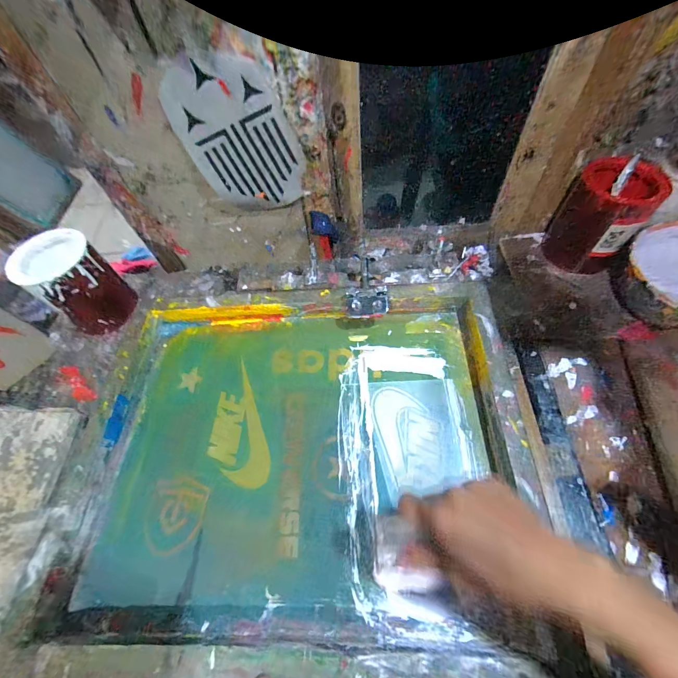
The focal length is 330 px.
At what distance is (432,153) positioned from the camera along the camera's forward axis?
0.697 m

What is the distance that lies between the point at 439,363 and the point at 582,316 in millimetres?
245

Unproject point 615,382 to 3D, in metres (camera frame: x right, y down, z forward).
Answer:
(0.385, 0.061, 0.465)

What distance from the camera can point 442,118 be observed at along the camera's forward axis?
65.8cm

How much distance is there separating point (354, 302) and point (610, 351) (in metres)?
0.376

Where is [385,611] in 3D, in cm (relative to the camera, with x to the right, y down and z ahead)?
(4.9, 28.7, 35.2)

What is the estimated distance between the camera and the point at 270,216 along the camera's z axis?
2.038 ft

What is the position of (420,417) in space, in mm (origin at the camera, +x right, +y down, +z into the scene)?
(112, 108, 460)

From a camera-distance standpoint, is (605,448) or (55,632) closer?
(55,632)

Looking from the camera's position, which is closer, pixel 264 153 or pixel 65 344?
pixel 264 153

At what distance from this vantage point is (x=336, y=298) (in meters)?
0.528

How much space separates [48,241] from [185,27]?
37.2cm

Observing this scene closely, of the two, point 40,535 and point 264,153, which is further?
point 264,153

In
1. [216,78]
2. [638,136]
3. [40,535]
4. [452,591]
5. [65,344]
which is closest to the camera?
[452,591]

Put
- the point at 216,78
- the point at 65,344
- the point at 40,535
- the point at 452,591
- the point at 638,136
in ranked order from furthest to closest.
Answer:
the point at 65,344 → the point at 638,136 → the point at 216,78 → the point at 40,535 → the point at 452,591

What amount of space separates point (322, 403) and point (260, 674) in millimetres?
281

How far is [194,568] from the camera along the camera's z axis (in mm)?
382

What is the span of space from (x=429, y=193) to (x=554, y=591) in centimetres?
71.7

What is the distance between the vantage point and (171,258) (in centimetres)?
70.3

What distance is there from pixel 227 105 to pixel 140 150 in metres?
0.169

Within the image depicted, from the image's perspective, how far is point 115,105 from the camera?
0.466m

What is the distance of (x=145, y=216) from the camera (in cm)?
62.3

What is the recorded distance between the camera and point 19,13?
384 mm
